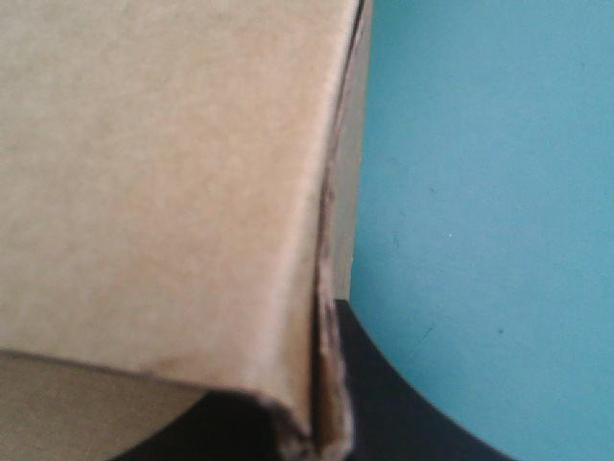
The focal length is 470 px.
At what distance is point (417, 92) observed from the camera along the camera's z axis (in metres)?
0.305

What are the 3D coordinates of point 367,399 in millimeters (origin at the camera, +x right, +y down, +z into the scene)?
(10, 30, 76)

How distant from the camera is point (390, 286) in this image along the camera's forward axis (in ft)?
0.910

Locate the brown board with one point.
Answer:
[164,181]

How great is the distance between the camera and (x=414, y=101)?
0.304 meters

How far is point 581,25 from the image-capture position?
300 mm

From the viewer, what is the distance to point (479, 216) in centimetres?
28.1

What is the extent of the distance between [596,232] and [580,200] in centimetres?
2.0

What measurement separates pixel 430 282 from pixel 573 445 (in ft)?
0.350

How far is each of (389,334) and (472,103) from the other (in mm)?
151

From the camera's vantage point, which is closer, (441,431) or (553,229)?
(441,431)

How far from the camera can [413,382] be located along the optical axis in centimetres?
26.3

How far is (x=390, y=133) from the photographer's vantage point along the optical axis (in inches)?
11.85

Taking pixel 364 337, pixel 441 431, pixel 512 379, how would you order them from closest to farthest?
pixel 441 431 → pixel 364 337 → pixel 512 379

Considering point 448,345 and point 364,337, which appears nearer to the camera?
point 364,337

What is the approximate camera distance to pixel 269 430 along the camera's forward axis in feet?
0.218

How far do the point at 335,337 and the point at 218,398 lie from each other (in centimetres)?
2.6

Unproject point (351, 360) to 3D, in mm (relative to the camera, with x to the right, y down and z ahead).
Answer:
(8, 28, 89)
